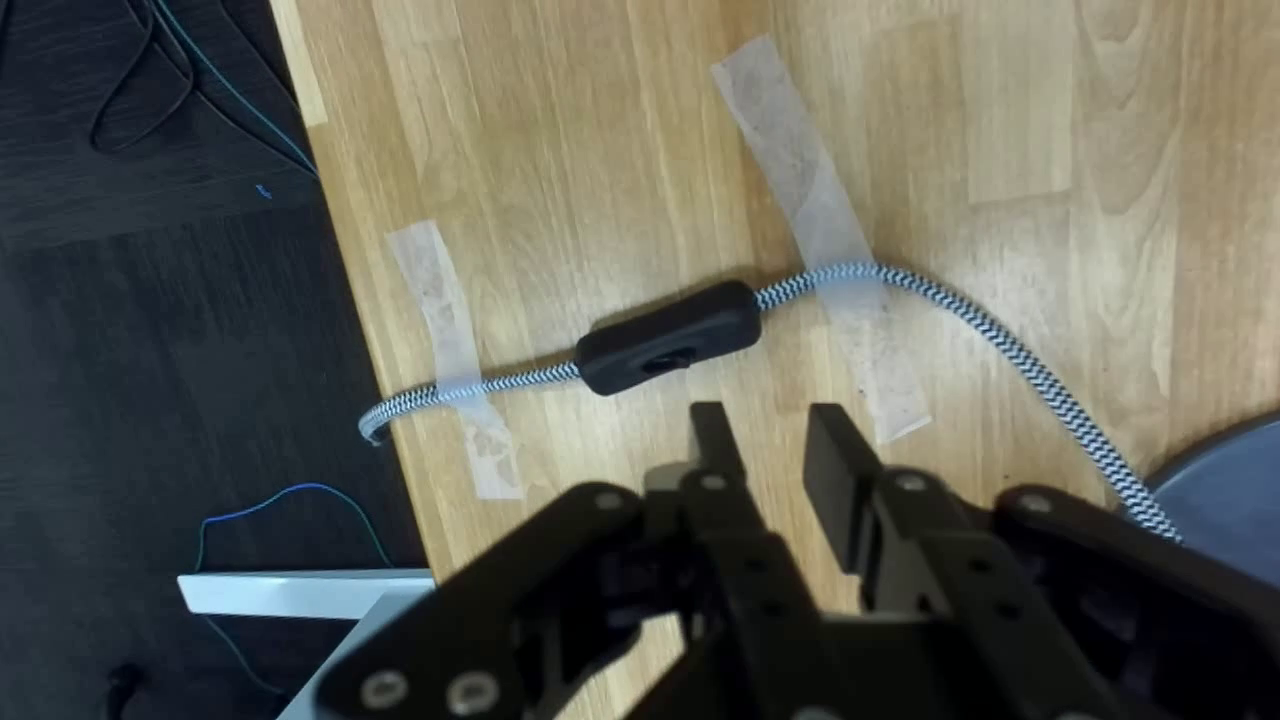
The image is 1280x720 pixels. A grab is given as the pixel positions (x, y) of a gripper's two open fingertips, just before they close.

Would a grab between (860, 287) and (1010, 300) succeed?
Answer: No

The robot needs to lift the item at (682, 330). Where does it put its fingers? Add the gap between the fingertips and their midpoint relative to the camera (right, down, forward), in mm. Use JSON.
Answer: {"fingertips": [[913, 359], [956, 223]], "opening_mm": 42, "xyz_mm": [87, -21, 218]}

